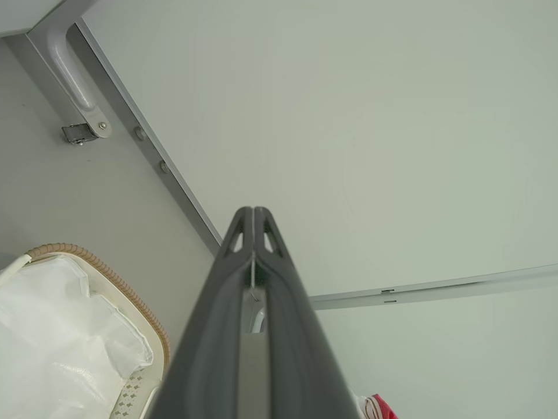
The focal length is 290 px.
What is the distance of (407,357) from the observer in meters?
1.098

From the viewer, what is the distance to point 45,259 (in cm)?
31.7

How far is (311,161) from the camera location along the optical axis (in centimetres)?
64.8

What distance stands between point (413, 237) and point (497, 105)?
1.128 ft

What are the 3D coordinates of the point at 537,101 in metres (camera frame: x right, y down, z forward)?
(0.443, -0.185, 0.507)

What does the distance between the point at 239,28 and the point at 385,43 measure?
0.255 meters

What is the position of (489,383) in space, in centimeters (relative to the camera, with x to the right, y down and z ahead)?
(80.0, 66.0, 113.9)

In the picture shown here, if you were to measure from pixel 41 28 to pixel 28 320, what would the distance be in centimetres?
44.8

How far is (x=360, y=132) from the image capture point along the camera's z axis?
0.595 metres

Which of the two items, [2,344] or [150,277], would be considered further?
[150,277]

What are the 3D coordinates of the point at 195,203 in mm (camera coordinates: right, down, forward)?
(-229, -18, 759)

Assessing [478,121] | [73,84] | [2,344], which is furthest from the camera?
[478,121]

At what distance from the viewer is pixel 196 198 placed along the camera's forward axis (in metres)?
0.749

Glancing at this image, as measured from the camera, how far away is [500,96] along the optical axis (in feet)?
1.679

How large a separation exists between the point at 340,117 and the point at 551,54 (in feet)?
1.104

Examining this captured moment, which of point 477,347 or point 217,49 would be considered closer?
point 217,49

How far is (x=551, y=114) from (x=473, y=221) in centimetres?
26.4

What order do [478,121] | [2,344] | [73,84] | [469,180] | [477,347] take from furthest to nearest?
[477,347] → [469,180] → [478,121] → [73,84] → [2,344]

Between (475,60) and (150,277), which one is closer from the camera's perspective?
(475,60)

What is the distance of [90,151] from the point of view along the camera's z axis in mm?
552

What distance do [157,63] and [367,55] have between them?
1.331ft

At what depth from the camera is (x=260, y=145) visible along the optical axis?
63.5cm

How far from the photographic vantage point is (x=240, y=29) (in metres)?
0.494
